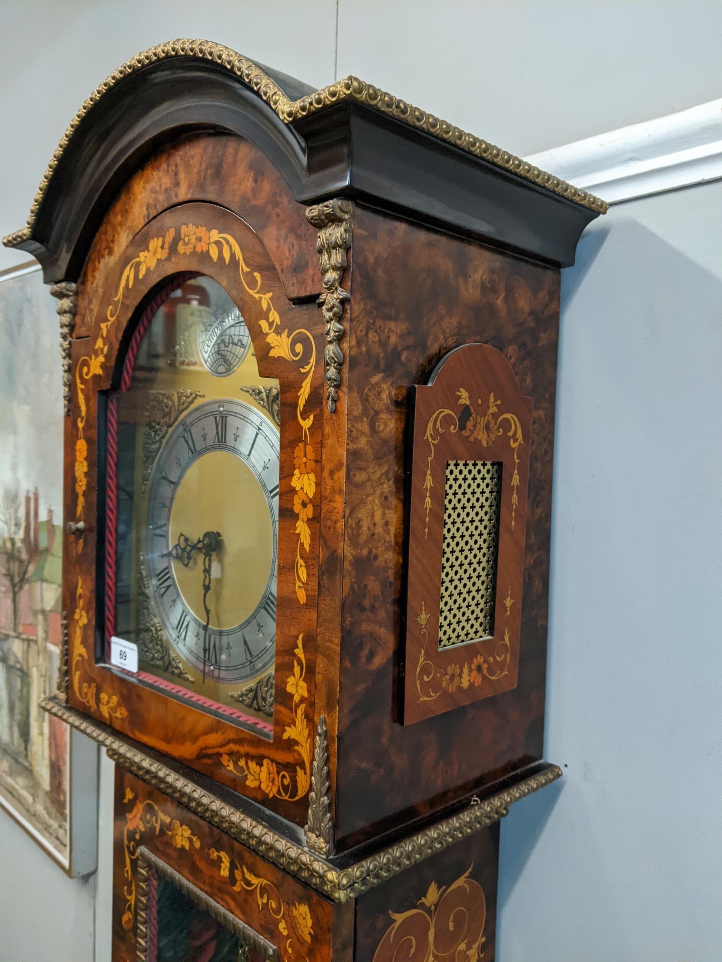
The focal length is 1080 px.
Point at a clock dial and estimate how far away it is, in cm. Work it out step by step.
Position in the image: (197, 503)
Opposite edges: (193, 280), (209, 707)
Size in the image = sqrt((209 - 193)**2 + (707 - 280)**2) = 427 px
True size ~ 37.0 cm
Depth = focal length * true size / size in the image = 1080 * 37.0 / 427 = 93.6 cm
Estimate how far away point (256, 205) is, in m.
0.825
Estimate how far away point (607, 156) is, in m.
0.936
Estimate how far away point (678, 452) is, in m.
0.915
